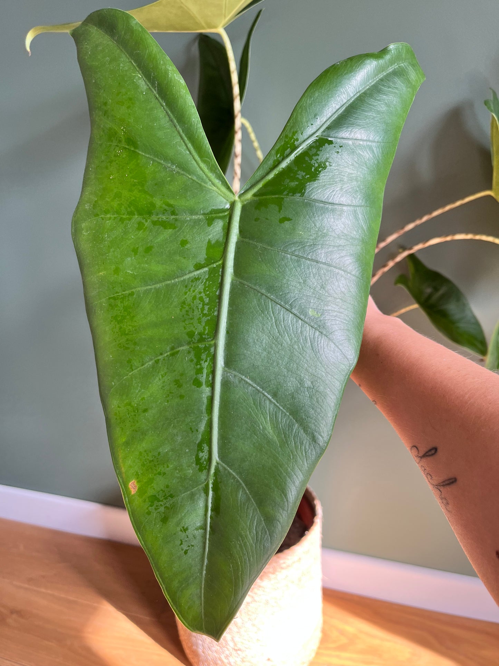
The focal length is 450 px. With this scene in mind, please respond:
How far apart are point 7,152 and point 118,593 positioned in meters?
1.12

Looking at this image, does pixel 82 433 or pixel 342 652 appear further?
pixel 82 433

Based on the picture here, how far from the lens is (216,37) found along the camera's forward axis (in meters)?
0.91

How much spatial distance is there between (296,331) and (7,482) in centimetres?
136

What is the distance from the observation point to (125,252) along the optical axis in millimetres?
438

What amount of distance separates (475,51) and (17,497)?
1.61m

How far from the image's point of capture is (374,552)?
115 centimetres

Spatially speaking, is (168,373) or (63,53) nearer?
(168,373)

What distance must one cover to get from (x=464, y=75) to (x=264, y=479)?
83 centimetres

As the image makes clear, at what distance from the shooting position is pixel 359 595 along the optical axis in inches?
45.7

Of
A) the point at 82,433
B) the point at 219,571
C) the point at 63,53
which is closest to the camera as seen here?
the point at 219,571

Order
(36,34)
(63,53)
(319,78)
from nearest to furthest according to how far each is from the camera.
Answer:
(319,78) → (36,34) → (63,53)

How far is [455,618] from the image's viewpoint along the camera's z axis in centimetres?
108

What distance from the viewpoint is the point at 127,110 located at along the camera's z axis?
17.6 inches

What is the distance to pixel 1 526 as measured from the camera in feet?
4.53

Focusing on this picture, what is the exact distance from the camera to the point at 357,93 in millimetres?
448

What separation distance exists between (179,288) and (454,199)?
0.69 metres

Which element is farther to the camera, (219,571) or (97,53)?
(97,53)

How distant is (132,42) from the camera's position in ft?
1.44

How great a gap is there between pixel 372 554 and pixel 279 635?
1.31ft

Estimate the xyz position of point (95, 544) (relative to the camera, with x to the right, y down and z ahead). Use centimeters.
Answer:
(-45, 62, 132)

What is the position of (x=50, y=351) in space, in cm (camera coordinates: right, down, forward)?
(-53, 5, 119)

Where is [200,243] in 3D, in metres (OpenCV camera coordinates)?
(-0.05, -0.09, 0.44)
